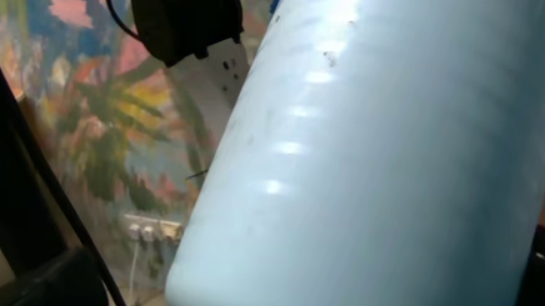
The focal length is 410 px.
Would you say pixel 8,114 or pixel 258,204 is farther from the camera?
pixel 8,114
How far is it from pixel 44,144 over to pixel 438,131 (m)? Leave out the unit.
1.604
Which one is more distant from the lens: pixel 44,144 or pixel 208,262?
pixel 44,144
